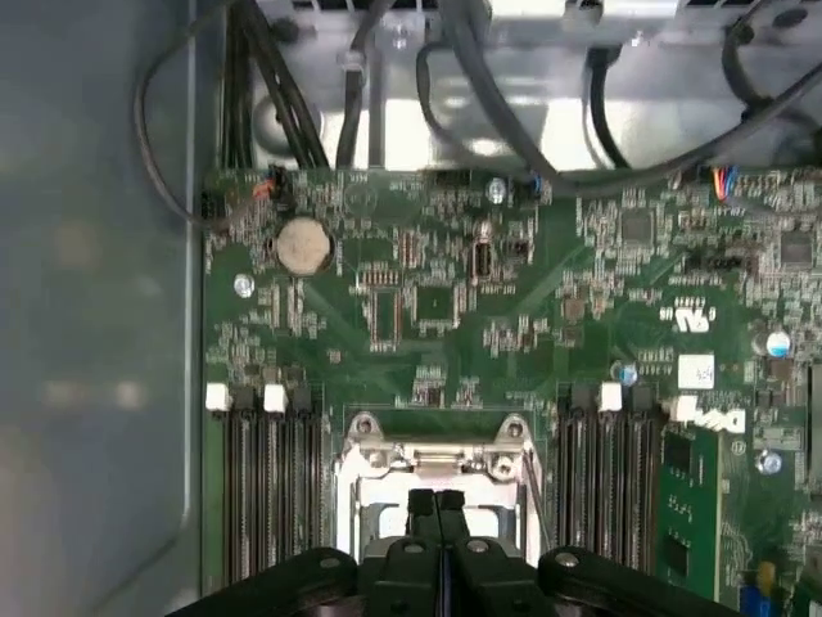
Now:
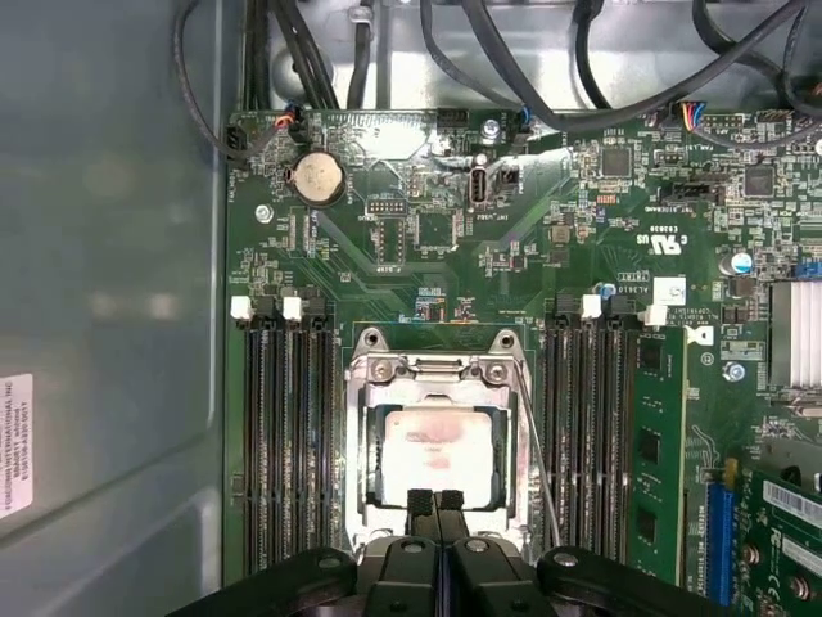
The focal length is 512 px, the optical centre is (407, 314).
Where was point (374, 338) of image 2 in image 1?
[367, 425]
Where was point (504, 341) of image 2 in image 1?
[511, 428]
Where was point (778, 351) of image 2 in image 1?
[818, 439]
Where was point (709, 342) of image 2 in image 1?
[741, 429]
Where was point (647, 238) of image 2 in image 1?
[671, 313]
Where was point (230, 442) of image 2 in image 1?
[208, 540]
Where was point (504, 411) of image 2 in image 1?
[512, 510]
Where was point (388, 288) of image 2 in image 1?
[383, 369]
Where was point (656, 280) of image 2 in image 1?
[682, 360]
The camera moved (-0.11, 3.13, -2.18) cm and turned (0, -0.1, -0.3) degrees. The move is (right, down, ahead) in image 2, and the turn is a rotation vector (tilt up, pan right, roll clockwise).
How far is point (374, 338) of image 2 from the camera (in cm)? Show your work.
Same point in image 1: (367, 425)
Lens distortion: small
With the camera's turn undone = (367, 425) rotated by (0, 0.1, 0.3) degrees = (367, 425)
Shift in y = 425 - 338 = 87 px
Pixels from centre = 425 - 314 = 111 px
Depth = (focal length × move down - pixels from centre × move ahead) / shift = (512 × 3.13 - 111 × (-2.18)) / 87 = (1602.56 - (-241.98)) / 87 = 1844.54 / 87 = 21.2 cm
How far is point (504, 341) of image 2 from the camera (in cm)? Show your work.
Same point in image 1: (511, 428)
Lens distortion: small
With the camera's turn undone = (511, 428) rotated by (0, 0.1, 0.3) degrees = (511, 429)
Shift in y = 429 - 341 = 88 px
Pixels from centre = 429 - 314 = 115 px
Depth = (focal length × move down - pixels from centre × move ahead) / shift = (512 × 3.13 - 115 × (-2.18)) / 88 = (1602.56 - (-250.7)) / 88 = 1853.26 / 88 = 21.1 cm
